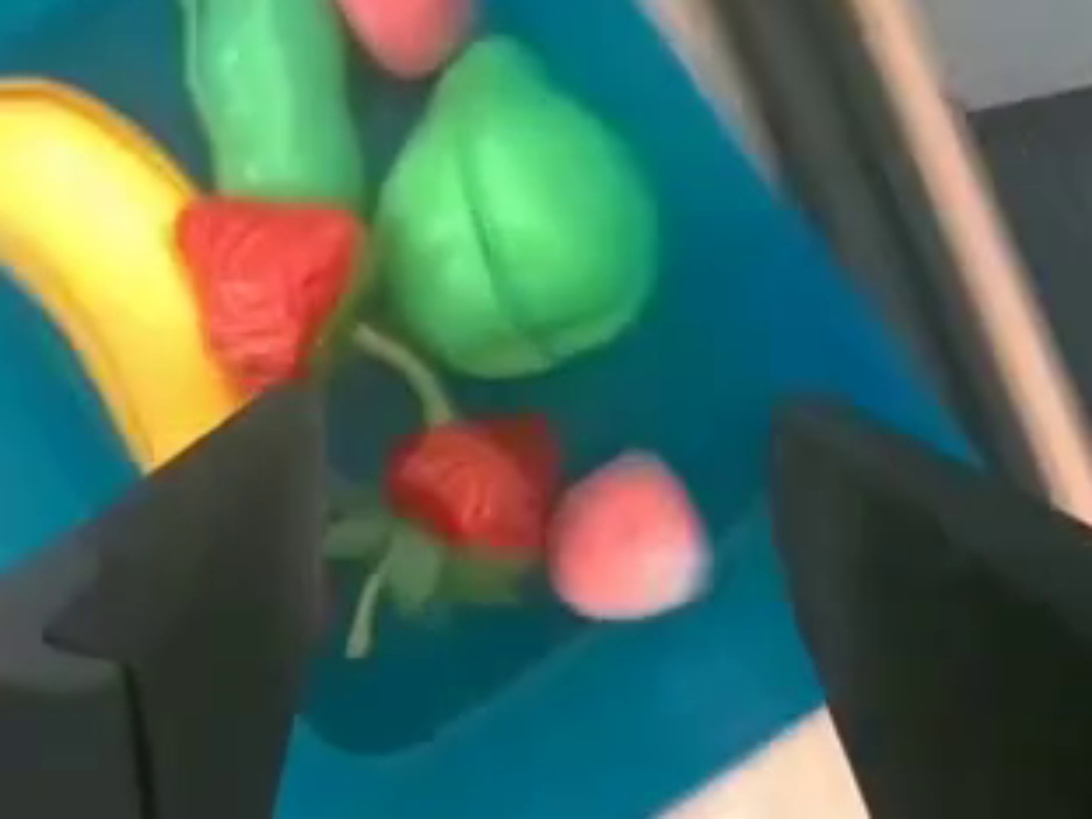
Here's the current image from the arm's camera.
Q1. Do you know how wide the green pepper at (x=516, y=229) is? (Unit: millimeters)
A1. 47 millimetres.

Q2. camera to the cucumber at (x=260, y=19) distance pls
(Unit: millimeters)
A2. 196 millimetres.

Q3. How far from the camera would you say the banana at (x=68, y=246) is? (Unit: millimeters)
A3. 191 millimetres.

Q4. Kindly provide the distance between the green pepper at (x=516, y=229) and the banana at (x=68, y=246). (Unit: millimeters)
A4. 75 millimetres.

